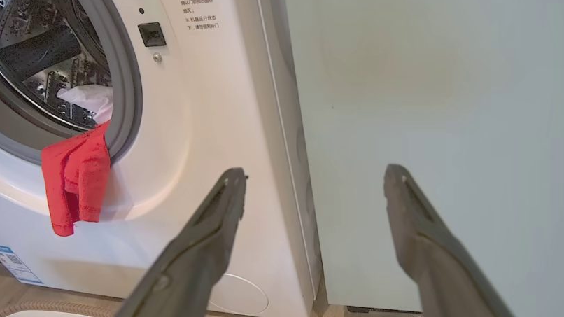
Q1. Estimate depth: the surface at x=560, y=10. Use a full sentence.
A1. The camera sees the surface at x=560, y=10 at a depth of 0.220 m.

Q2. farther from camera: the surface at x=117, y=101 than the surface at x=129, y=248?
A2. no

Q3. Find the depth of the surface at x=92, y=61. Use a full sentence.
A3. From the lens, the surface at x=92, y=61 is about 0.716 m away.

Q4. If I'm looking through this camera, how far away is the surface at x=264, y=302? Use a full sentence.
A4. In this image, the depth of the surface at x=264, y=302 is roughly 0.542 m.

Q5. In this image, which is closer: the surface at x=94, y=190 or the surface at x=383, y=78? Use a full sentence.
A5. Between the surface at x=94, y=190 and the surface at x=383, y=78, the one that comes first in depth is the surface at x=383, y=78.

